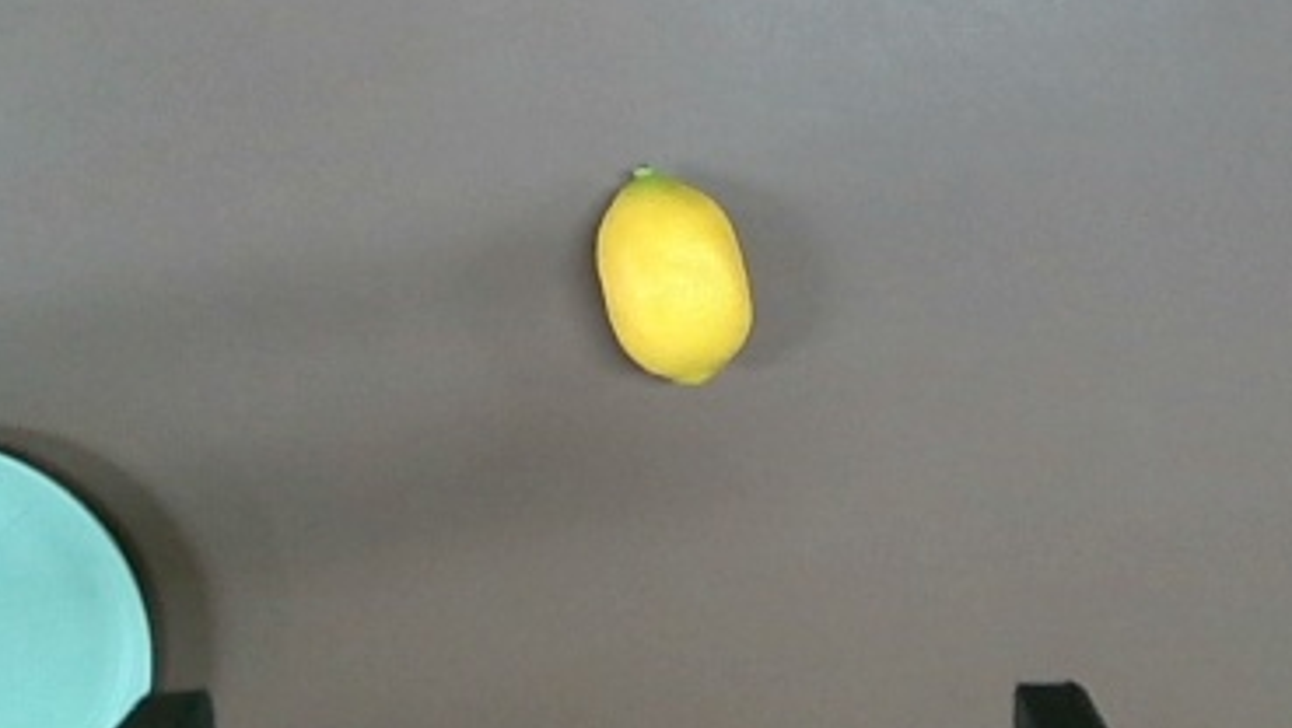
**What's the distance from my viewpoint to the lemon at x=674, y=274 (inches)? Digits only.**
20.8

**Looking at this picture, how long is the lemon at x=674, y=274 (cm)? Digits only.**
8.8

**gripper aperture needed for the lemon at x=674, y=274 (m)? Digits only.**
0.056

